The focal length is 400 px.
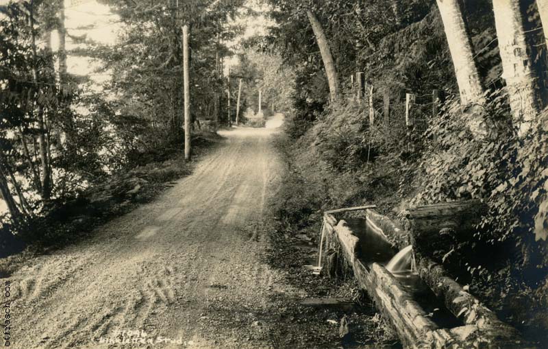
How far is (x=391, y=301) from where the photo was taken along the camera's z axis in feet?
16.5

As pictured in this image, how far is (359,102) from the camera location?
1477 cm

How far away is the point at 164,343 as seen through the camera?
4953mm

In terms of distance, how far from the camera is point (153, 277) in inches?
273

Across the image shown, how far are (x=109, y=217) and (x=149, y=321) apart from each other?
6.13 metres

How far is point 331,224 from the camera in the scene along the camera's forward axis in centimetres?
852

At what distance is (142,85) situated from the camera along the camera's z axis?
20.8 m

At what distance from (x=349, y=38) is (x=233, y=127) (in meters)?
22.7

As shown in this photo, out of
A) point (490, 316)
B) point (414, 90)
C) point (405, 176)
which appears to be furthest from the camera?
point (414, 90)

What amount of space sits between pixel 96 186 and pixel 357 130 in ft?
30.9

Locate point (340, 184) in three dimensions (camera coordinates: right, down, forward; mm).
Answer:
(2100, 305, 12773)

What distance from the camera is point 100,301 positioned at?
5.98m

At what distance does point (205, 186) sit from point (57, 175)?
4.79 metres

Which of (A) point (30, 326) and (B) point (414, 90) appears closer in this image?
(A) point (30, 326)

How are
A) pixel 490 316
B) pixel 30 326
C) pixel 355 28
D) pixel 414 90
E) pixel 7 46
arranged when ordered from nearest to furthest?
pixel 490 316 < pixel 30 326 < pixel 7 46 < pixel 414 90 < pixel 355 28

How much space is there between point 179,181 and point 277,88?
23.4m

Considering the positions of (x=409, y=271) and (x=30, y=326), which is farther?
(x=409, y=271)

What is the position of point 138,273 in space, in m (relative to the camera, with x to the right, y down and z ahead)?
(-2.38, 1.74, 7.06)

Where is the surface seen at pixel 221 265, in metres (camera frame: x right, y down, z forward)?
(-1.01, 1.76, 7.75)

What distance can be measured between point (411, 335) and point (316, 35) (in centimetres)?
1926

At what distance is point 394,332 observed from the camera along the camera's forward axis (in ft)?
16.3

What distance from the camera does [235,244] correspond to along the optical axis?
29.5ft

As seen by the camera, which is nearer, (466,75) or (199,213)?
(466,75)
